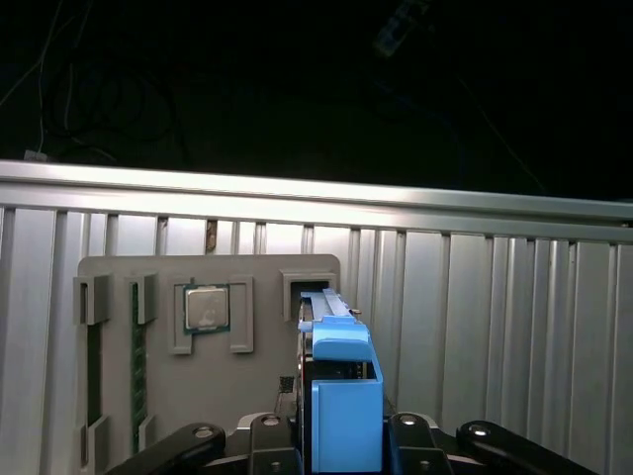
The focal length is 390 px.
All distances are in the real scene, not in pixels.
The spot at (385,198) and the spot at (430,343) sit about thirteen centimetres from each other.
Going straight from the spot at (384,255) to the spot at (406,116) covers ninety-eight centimetres.
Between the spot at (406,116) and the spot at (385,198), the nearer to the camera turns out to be the spot at (385,198).
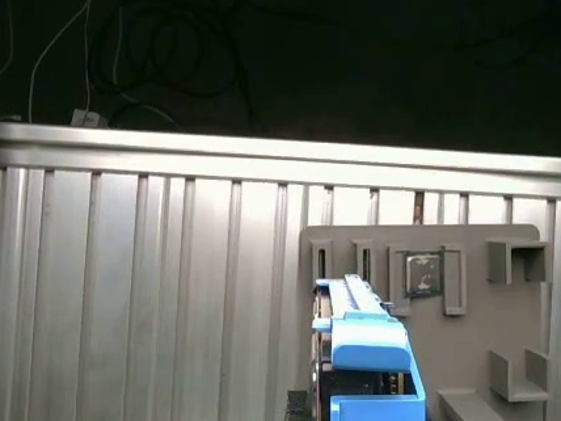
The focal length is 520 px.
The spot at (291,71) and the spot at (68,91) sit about fifty-five centimetres from each other.
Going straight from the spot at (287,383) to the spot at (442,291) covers fifteen centimetres.
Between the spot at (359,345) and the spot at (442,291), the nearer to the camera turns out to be the spot at (359,345).
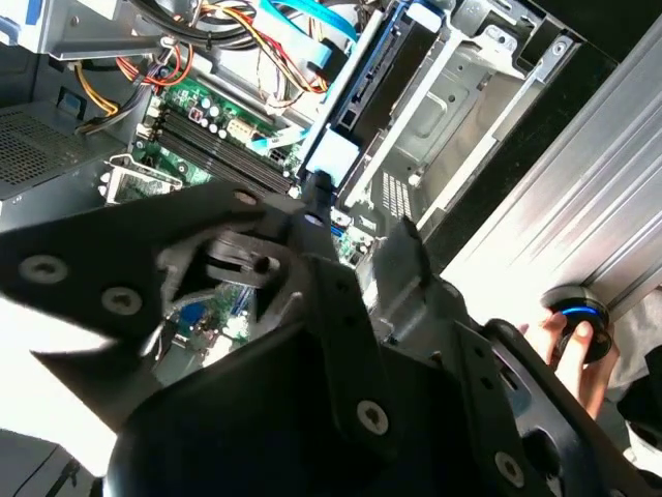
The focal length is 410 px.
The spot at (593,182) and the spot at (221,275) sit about thirty-nine centimetres from each other.
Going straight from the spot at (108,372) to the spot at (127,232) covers three centimetres.
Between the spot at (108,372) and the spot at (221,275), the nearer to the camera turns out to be the spot at (108,372).
